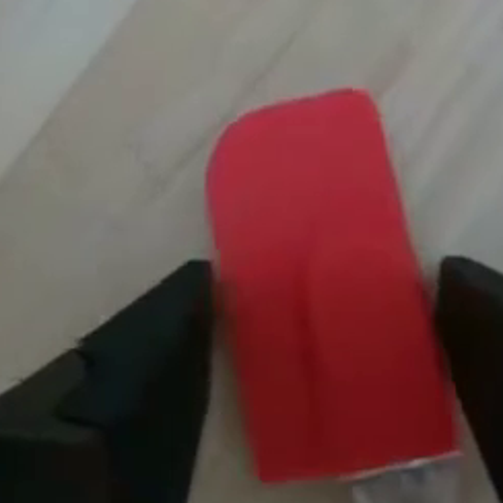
End to end, the red spatula spans about 5.2 centimetres.
The span of the red spatula from edge to edge is 2.8 centimetres.
